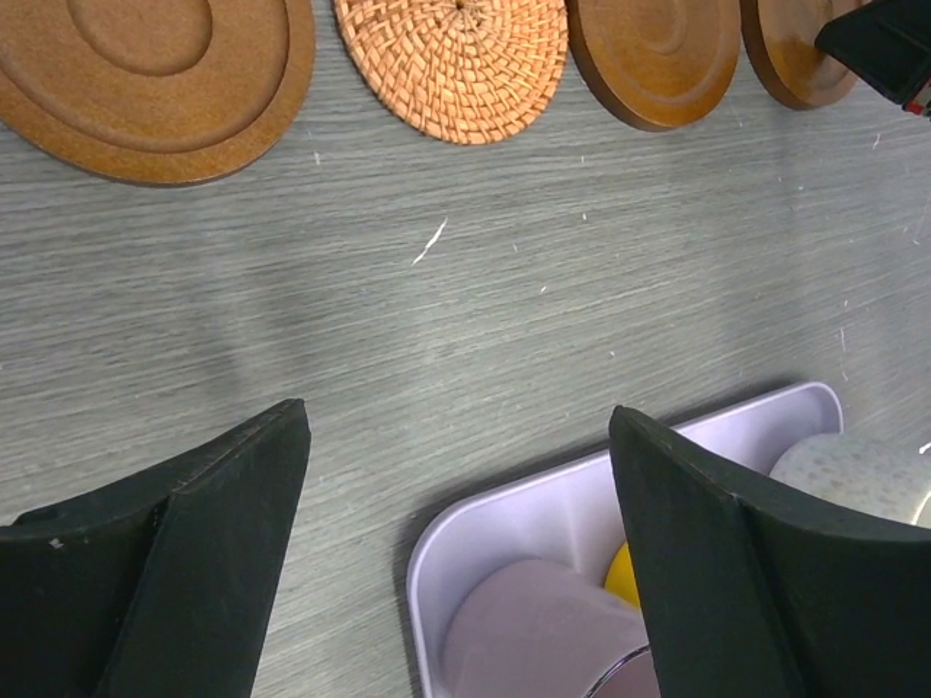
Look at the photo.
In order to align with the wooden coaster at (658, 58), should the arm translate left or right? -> Right
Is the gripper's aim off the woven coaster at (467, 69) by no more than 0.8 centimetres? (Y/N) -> N
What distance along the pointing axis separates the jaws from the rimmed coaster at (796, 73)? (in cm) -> 25.0 centimetres
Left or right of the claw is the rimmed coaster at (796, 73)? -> Right
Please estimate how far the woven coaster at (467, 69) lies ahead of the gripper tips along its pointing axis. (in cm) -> 16.0 centimetres
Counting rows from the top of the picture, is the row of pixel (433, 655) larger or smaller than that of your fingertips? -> Larger
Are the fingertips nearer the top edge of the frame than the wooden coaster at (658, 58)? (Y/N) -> N
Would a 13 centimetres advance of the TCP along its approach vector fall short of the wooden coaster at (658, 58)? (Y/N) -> Y
